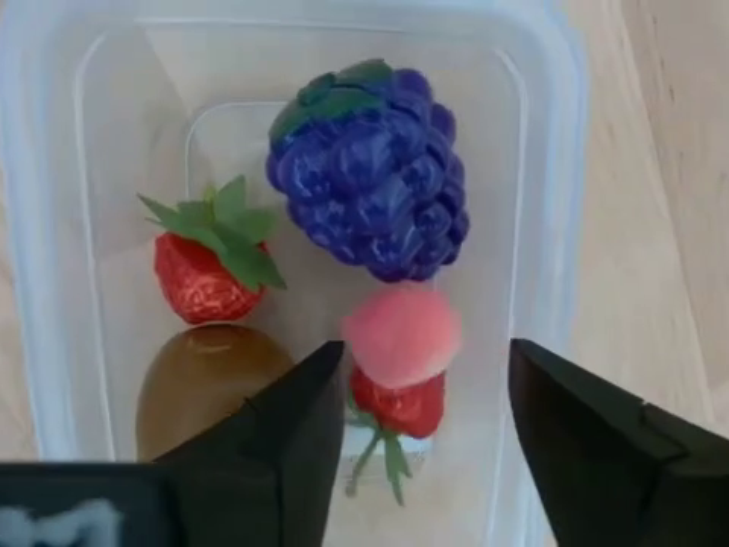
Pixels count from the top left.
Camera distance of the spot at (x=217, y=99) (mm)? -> About 153 mm.
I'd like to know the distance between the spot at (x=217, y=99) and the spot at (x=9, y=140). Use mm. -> Straight line: 65 mm.
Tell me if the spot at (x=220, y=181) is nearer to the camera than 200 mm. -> yes
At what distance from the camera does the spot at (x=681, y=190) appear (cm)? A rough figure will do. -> 17 cm.
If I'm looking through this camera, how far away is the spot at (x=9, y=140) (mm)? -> The spot at (x=9, y=140) sits about 100 mm away.
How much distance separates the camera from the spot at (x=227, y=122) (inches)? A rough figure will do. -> About 6 in from the camera.
